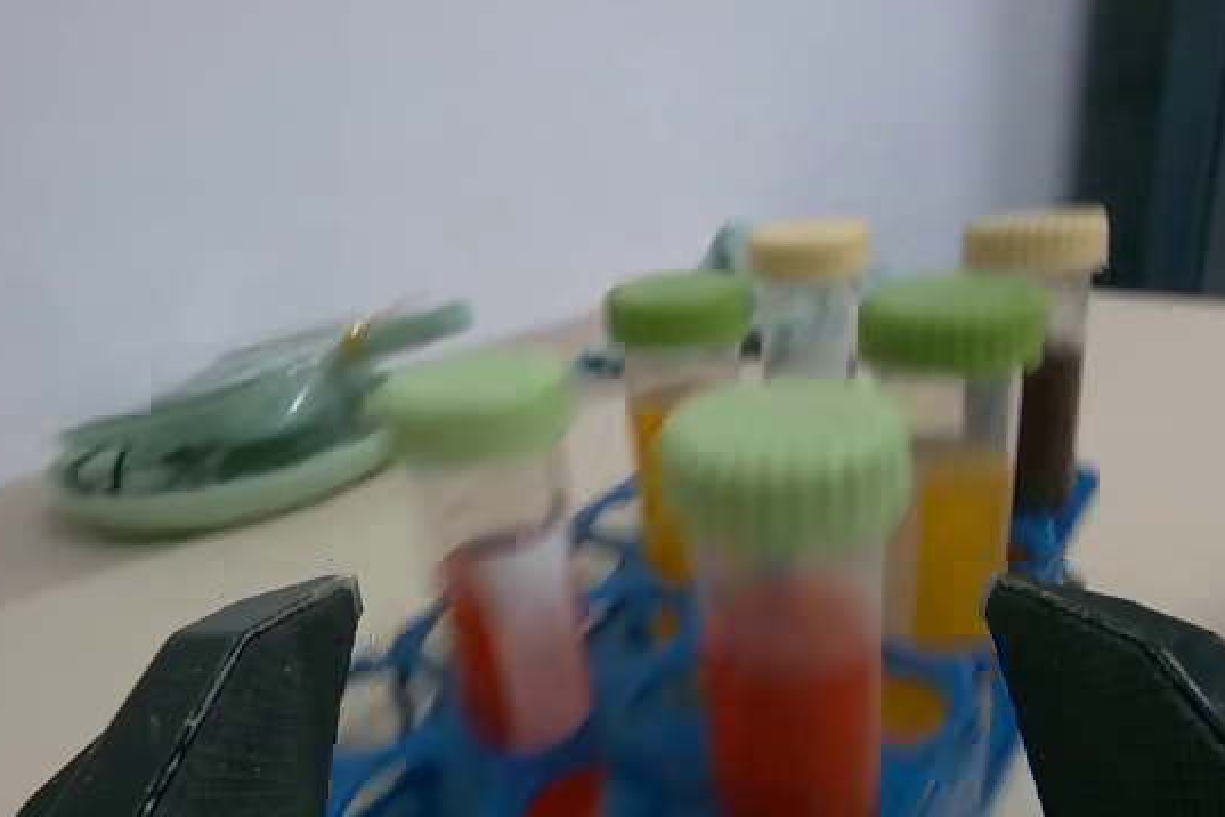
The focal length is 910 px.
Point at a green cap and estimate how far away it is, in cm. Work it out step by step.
Location: (788, 466)
Endpoints: (665, 480), (908, 454)
Apparent size = √((908 - 665)² + (480 - 454)²) = 244 px
Actual size ≈ 3.2 cm
Distance = focal length × actual size / apparent size = 910 × 3.2 / 244 = 11.9 cm
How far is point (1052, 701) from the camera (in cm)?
8.7
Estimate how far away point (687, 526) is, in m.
0.126
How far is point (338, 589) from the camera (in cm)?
9.4
